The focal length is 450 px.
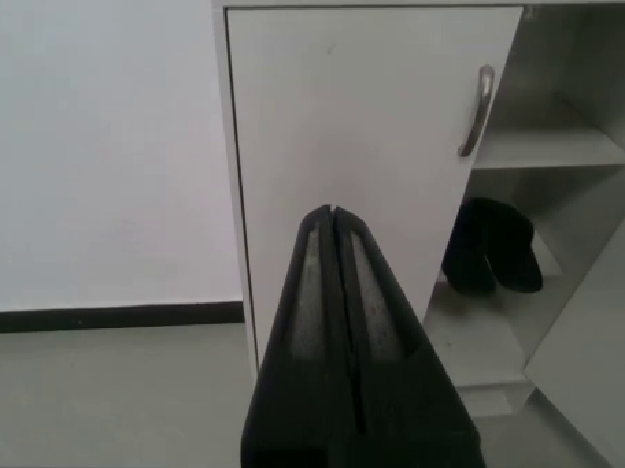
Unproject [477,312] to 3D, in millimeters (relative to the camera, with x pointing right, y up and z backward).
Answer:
(326, -156, -895)

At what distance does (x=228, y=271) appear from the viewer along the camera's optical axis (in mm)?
903

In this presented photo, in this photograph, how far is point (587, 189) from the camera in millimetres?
655

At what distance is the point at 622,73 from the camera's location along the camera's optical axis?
23.11 inches

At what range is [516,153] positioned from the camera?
0.554 m

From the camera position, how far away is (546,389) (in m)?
0.762

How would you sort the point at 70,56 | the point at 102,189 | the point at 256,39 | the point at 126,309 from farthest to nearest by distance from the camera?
the point at 126,309, the point at 102,189, the point at 70,56, the point at 256,39

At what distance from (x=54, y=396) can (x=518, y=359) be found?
897 millimetres

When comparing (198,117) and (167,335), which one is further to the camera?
(167,335)

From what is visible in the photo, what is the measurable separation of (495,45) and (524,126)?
268mm

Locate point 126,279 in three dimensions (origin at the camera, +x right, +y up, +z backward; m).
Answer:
(-0.377, -0.093, -0.894)

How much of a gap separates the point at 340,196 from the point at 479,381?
20.27 inches

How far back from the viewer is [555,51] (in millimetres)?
683

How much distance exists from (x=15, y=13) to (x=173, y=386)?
68.9 cm

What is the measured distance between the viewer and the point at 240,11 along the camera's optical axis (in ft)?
1.092

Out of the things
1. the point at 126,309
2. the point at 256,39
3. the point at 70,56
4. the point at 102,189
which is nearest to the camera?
the point at 256,39

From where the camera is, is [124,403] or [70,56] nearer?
[70,56]

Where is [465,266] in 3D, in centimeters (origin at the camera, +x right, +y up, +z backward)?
(23.2, -4.9, -68.9)

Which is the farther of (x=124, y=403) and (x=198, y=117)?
(x=124, y=403)

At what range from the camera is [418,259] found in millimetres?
550

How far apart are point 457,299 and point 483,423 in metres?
0.245

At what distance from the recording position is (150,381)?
35.38 inches

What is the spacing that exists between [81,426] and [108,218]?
1.331 ft
